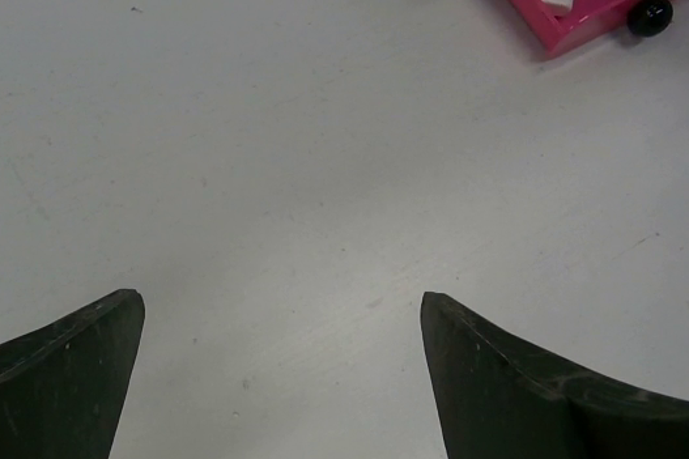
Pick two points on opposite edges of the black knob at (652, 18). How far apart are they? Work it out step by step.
Real span ~ 2.7 cm
Edge pixels: (640, 3), (661, 30)
Span in pixels = sqrt((661 - 640)**2 + (30 - 3)**2) = 34 px
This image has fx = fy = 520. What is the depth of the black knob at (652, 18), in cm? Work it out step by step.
Depth = focal length * real span / span in pixels = 520 * 2.7 / 34 = 41.3 cm
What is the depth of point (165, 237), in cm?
37.3
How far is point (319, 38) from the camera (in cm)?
43.0
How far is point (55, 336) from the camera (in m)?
0.10
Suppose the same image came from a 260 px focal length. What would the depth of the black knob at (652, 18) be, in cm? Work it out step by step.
Depth = focal length * real span / span in pixels = 260 * 2.7 / 34 = 20.6 cm
